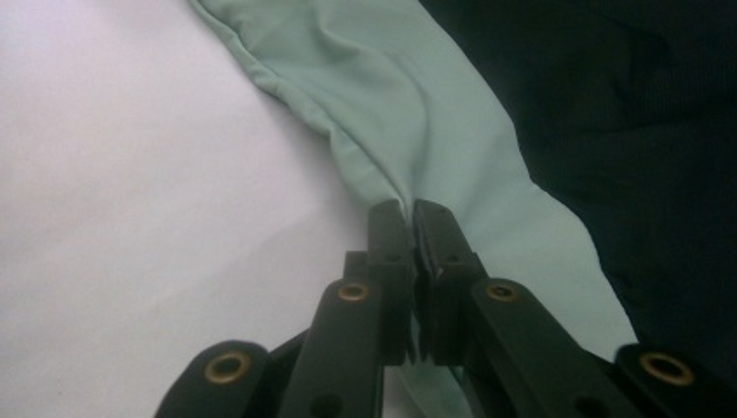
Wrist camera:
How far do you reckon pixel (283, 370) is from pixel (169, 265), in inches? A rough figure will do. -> Roughly 3 inches in a straight line.
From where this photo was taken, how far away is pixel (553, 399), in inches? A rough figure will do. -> About 2 inches from the camera.
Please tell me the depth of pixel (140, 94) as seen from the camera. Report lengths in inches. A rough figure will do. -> Roughly 6 inches.
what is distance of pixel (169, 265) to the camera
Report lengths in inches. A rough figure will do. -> Approximately 5 inches.
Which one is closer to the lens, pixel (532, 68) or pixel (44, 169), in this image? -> Pixel (44, 169), I think.
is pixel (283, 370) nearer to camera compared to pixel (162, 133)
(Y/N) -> Y
